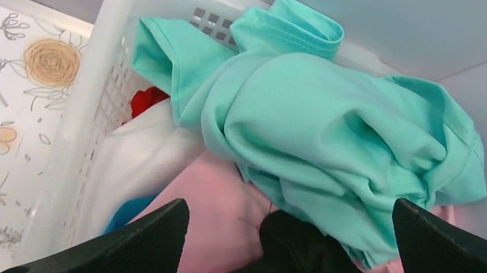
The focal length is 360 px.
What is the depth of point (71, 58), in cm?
28.8
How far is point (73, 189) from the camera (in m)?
0.194
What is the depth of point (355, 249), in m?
0.230
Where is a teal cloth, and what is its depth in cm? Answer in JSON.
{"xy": [335, 141], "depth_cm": 18.8}
